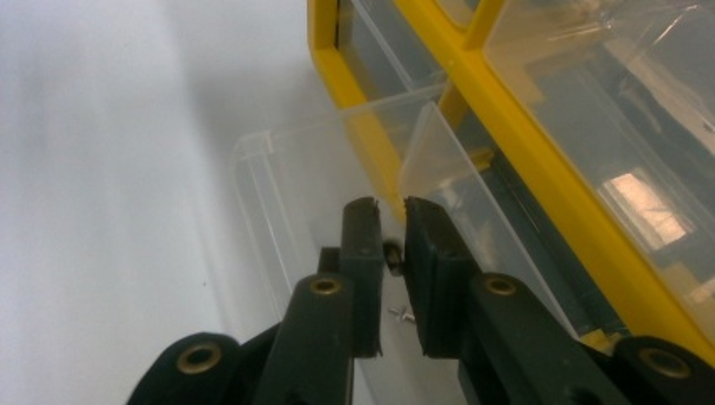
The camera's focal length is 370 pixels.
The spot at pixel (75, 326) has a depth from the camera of 18.2 centimeters.
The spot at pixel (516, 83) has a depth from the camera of 12.0 centimeters.
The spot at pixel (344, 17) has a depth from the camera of 23.6 centimeters.
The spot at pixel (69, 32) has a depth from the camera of 27.3 centimeters.
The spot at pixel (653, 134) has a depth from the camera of 9.3 centimeters.
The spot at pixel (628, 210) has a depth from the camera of 10.0 centimeters.
